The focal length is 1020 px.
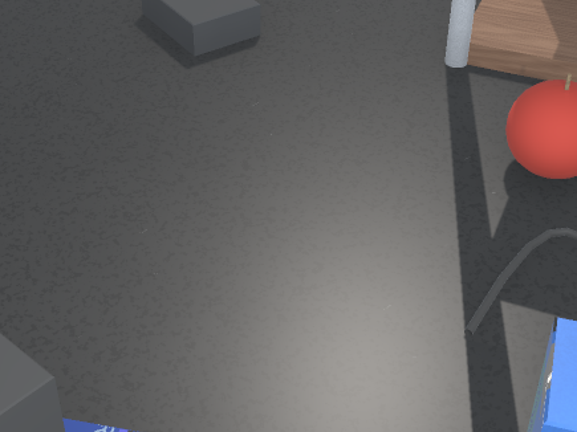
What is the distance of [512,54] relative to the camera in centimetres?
73.7

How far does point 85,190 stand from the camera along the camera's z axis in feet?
2.074

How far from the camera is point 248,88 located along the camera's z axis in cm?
72.7

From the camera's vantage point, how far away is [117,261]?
0.580m

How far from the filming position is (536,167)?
62.6cm

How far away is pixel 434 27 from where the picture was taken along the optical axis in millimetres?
799

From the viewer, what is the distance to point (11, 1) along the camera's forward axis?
32.60 inches
